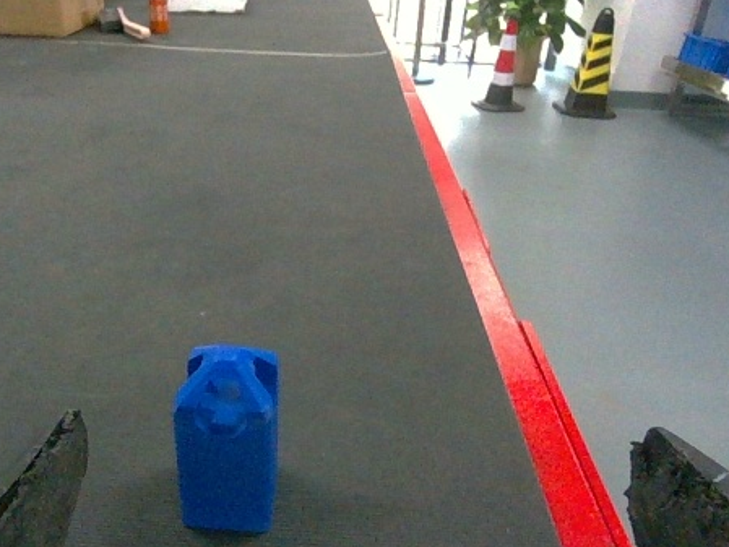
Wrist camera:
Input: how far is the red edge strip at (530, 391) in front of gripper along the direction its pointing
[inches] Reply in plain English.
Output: 10 inches ahead.
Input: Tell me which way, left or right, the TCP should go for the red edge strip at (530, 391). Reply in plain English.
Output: That's right.
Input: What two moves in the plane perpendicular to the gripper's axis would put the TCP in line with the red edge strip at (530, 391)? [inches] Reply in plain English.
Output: It's 6 inches to the right and 9 inches down in the gripper's frame.
